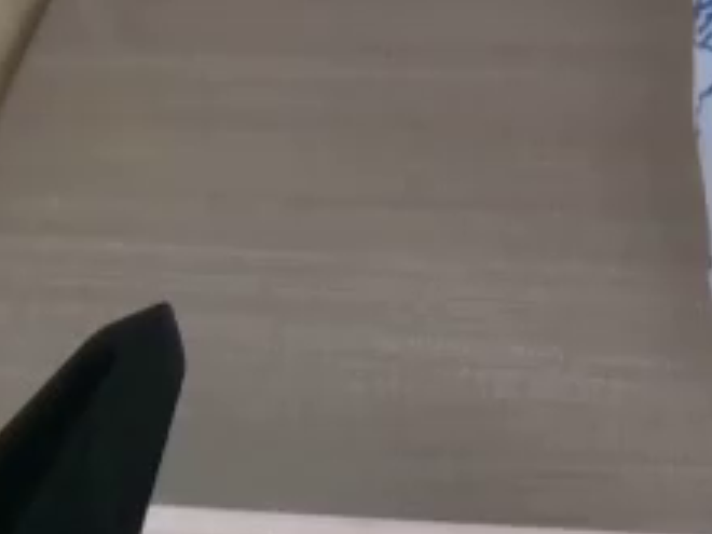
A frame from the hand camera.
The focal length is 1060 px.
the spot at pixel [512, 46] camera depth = 58.4 cm.
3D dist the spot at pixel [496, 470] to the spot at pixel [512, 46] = 26.2 cm.
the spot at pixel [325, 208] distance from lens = 51.9 cm.
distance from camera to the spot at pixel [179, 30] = 61.2 cm.
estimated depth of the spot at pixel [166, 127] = 56.3 cm.
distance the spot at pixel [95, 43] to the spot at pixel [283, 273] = 19.9 cm.
